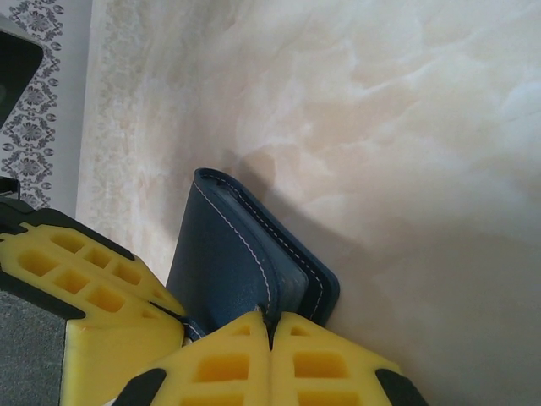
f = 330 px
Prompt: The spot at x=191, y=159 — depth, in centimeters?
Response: 17.8

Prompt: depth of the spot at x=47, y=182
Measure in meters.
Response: 0.581

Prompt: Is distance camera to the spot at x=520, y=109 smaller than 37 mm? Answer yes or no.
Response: no

